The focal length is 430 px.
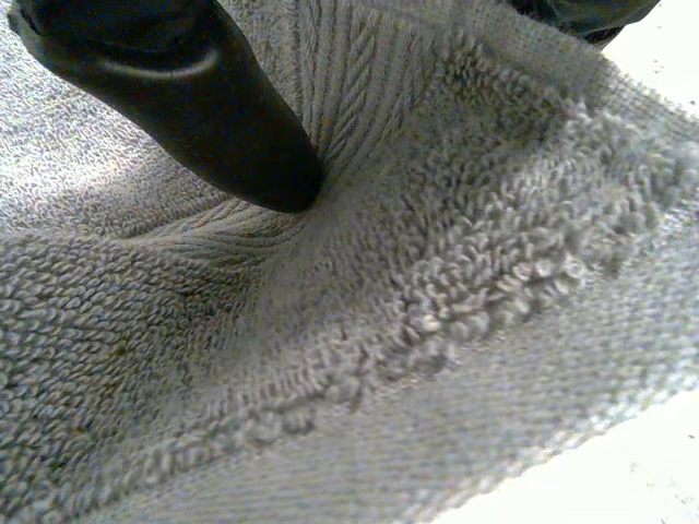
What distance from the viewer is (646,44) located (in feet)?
1.441

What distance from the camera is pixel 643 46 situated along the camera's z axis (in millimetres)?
441
